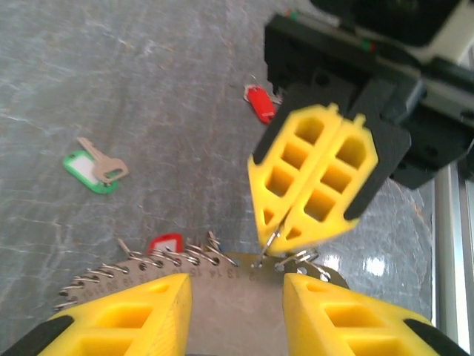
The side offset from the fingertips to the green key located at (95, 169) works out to 11 centimeters to the left.
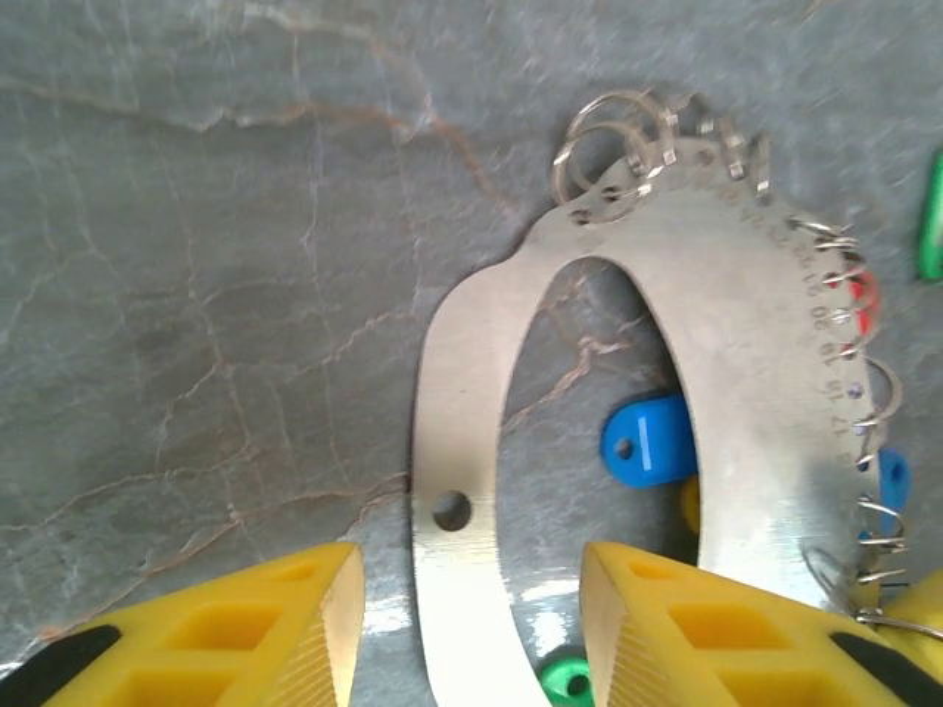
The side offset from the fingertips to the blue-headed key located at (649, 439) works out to 5 centimeters to the right.
